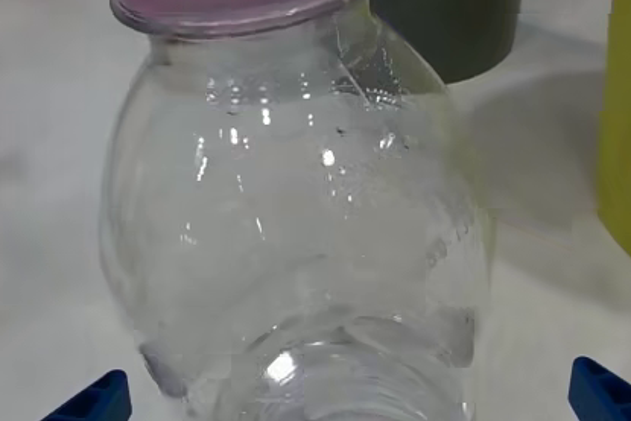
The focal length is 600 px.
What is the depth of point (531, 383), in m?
0.246
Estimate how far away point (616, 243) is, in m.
0.301
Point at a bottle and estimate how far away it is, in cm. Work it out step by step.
Position in the image: (285, 216)
Edges: (105, 271), (470, 170)
Span in pixels = √((470 − 105)² + (271 − 170)²) = 379 px
Real span ≈ 21.6 cm
Distance = focal length × real span ÷ span in pixels = 600 × 21.6 ÷ 379 = 34.2 cm
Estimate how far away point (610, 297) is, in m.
0.275
